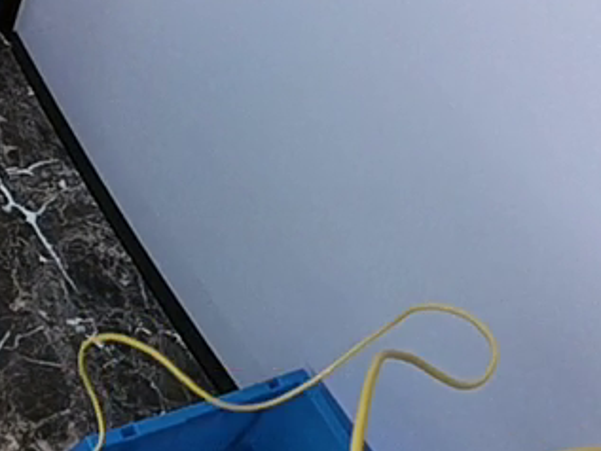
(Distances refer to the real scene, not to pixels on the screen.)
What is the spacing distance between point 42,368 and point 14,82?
41.6 cm

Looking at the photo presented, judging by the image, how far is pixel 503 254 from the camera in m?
0.44

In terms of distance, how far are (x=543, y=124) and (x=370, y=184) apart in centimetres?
14.8

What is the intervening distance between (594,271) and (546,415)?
114 mm

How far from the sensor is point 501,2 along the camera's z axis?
405mm

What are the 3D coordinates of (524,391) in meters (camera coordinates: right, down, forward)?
(0.160, 0.120, 0.440)

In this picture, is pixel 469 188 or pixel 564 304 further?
pixel 469 188

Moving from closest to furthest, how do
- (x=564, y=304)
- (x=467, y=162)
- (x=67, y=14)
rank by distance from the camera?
1. (x=564, y=304)
2. (x=467, y=162)
3. (x=67, y=14)

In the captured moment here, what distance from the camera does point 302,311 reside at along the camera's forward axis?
571 mm

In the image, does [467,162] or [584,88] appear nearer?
[584,88]

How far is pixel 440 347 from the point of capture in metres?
0.48

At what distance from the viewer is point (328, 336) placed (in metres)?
0.56

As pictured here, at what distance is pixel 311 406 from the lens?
525 mm

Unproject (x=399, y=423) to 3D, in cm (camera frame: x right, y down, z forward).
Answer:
(8.0, 16.5, 51.9)

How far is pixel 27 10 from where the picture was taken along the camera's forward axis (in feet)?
2.78

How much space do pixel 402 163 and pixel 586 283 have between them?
0.16 metres

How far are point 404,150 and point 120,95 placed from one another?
1.229 ft

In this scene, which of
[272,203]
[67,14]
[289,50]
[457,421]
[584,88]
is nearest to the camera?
[584,88]

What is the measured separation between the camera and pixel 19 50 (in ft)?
2.80

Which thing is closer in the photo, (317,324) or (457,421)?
(457,421)

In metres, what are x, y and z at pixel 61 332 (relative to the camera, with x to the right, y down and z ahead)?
(-0.225, 0.100, 0.579)

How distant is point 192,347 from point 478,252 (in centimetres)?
33.9

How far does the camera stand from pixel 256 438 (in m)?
0.58
